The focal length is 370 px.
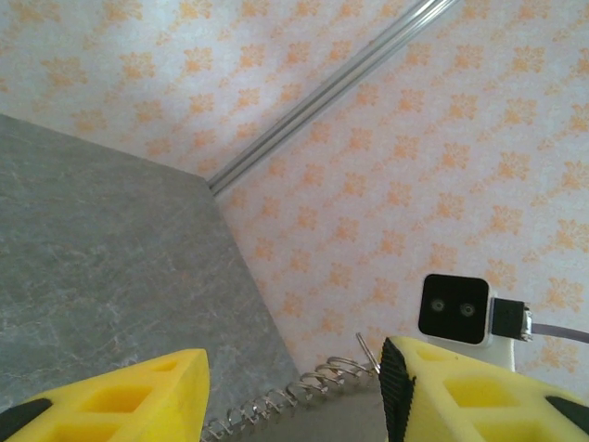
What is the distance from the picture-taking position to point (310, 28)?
24.76 inches

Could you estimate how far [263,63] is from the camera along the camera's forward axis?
0.648m

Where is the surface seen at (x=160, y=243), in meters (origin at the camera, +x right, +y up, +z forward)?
(-0.220, -0.038, 0.598)

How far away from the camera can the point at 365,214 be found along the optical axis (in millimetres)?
733

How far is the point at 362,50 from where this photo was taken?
29.00 inches

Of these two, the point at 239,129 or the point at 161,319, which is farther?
the point at 239,129

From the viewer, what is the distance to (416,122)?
0.708 meters

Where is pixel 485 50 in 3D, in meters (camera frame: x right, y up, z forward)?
(0.349, 0.311, 0.665)

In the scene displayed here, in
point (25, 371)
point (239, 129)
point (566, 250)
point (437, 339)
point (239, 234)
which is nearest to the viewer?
point (437, 339)

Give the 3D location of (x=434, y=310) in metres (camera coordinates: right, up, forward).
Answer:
(0.091, -0.058, 0.237)

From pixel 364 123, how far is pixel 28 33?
0.566m

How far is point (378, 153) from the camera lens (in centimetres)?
73.4

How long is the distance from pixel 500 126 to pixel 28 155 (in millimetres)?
742

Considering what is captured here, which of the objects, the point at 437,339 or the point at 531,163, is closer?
the point at 437,339

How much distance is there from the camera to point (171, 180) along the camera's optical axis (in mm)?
735

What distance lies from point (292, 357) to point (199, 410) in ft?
2.315

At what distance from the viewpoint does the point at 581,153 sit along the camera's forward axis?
1.917 feet

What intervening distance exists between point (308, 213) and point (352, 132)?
193 millimetres

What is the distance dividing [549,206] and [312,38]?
1.620ft

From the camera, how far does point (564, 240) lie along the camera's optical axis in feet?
1.911

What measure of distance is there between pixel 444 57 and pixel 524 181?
278 mm

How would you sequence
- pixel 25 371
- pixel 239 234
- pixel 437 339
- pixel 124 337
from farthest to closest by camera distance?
1. pixel 239 234
2. pixel 124 337
3. pixel 25 371
4. pixel 437 339

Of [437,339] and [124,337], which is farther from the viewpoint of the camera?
[124,337]
